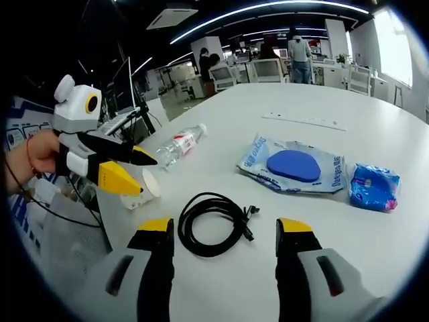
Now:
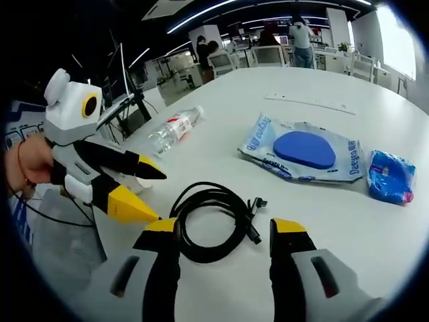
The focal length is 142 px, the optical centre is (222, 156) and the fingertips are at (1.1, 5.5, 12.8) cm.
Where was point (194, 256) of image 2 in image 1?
[198, 252]
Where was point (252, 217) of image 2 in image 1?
[247, 220]
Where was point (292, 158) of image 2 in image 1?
[282, 173]
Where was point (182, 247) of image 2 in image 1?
[188, 244]
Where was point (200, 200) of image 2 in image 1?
[204, 208]
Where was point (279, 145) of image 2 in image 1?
[272, 162]
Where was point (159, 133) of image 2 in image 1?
[166, 148]
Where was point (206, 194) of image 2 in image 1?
[209, 203]
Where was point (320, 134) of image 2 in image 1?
[308, 152]
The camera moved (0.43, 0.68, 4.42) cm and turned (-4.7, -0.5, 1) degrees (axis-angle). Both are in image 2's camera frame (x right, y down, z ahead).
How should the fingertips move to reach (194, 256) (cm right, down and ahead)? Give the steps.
Match in image 1: (198, 252)
Lens distortion: large, but it mostly cancels out here
Corrected for the turn = (198, 252) rotated by (4.7, 0.5, -1) degrees = (202, 236)
Disparity in y = 236 - 256 = -20 px
Pixels from centre = 236 - 156 = 80 px
Depth = (focal length * move down - pixels from centre * move ahead) / disparity = (142 * 0.68 - 80 * 4.42) / (-20) = (96.56 - 353.6) / (-20) = -257.04 / (-20) = 12.9 cm
Right of the camera ~ -3.2 cm
Down from the camera ~ 11.5 cm
Offset = (right, down, depth) - fingertips = (-3.2, 11.5, 12.9) - (1.1, 5.5, 12.8) = (-4.3, 6.0, 0.1) cm
If I closed now, would that point be between the fingertips? no
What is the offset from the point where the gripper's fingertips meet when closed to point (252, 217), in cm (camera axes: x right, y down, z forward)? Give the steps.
Match in image 1: (247, 220)
Lens distortion: too large to triangulate
Depth ~ 15.1 cm
Right of the camera ~ 3.5 cm
Down from the camera ~ 7.1 cm
Offset = (right, down, depth) - fingertips = (3.5, 7.1, 15.1) - (1.1, 5.5, 12.8) = (2.4, 1.6, 2.3) cm
If I closed now, would that point be between the fingertips? no
